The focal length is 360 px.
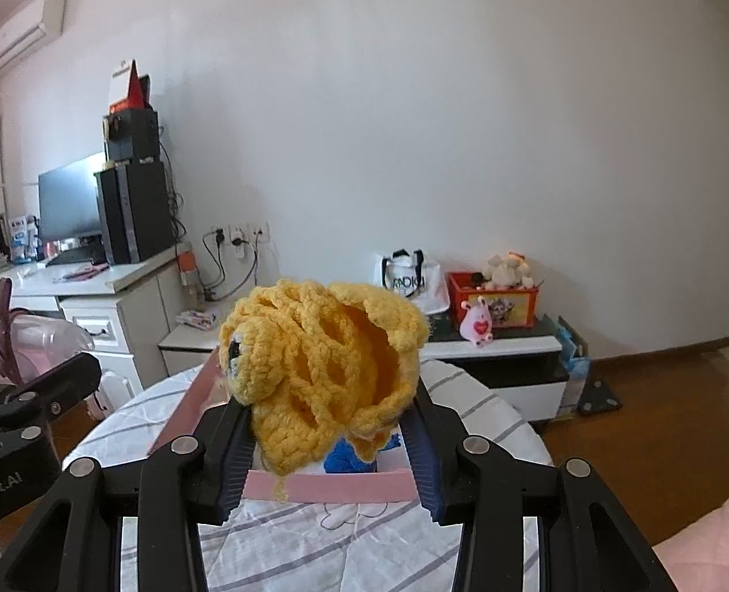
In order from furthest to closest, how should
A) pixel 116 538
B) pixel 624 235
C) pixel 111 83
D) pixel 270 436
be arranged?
pixel 624 235 → pixel 111 83 → pixel 270 436 → pixel 116 538

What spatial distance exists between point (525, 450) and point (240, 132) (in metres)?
1.442

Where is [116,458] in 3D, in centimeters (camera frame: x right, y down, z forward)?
(-29.3, 20.1, 32.0)

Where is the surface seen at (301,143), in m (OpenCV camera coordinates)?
(-0.242, -0.608, 1.316)

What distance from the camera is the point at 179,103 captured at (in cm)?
123.8

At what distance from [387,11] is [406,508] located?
5.235 feet

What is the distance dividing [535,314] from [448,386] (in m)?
1.265

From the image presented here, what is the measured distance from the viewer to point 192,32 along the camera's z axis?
1124 mm

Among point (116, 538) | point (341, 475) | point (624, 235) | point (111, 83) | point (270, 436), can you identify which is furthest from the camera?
point (624, 235)

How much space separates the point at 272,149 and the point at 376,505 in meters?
1.348

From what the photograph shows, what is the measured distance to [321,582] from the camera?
0.724 feet

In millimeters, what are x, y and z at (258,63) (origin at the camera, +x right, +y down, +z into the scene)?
(-412, -959, 1193)

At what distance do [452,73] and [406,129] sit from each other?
1.055 ft

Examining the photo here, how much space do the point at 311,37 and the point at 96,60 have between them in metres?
1.168

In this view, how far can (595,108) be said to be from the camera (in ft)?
4.008

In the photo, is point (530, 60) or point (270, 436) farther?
point (530, 60)

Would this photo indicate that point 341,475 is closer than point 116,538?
No

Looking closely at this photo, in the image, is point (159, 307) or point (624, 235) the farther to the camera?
point (624, 235)

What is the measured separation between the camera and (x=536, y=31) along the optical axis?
111.7 cm

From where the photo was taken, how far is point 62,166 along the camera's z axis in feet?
3.873

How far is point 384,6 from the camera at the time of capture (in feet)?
3.638

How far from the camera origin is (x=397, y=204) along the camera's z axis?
1.402 m

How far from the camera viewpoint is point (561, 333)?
1.357 metres
